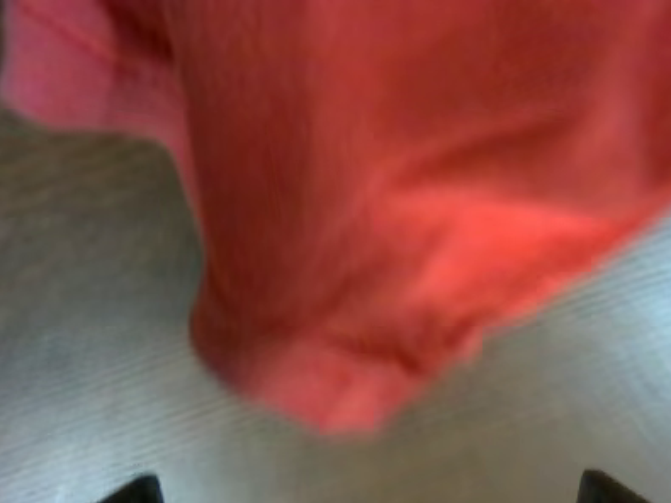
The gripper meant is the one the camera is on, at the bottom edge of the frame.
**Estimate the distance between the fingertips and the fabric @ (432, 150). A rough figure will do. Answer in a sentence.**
I'd put it at 6 cm.

